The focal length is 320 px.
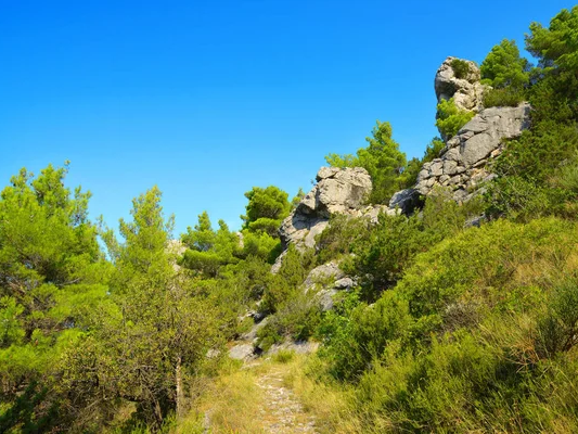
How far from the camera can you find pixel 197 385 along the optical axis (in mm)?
7217

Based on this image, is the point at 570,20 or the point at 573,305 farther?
the point at 570,20

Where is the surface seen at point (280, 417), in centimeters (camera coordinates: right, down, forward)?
(-17, 393, 633)

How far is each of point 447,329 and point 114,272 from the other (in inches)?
429

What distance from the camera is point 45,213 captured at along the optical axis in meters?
10.4

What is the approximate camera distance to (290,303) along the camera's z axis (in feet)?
53.1

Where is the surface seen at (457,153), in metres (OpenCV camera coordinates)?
(10.98, -4.14, 20.81)

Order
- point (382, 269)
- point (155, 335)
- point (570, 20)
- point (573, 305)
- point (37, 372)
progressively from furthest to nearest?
point (570, 20)
point (382, 269)
point (37, 372)
point (155, 335)
point (573, 305)

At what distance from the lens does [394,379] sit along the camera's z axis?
4.71m

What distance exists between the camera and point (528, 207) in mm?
9488

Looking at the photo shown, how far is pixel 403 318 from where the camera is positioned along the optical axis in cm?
594

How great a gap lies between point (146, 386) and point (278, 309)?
10.8 metres

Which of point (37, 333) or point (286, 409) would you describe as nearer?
point (286, 409)

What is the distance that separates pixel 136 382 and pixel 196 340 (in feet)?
4.41

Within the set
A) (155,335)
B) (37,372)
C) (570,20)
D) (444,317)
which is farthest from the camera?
(570,20)

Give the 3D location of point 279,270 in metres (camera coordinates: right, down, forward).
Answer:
(-0.64, 3.64, 21.83)

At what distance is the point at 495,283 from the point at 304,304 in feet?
36.1

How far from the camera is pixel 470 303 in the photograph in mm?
5068

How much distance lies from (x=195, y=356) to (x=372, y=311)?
159 inches

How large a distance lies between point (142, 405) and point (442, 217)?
13490 mm

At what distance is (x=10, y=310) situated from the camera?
8.37 metres

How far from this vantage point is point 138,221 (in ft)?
68.1

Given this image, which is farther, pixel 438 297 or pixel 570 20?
pixel 570 20
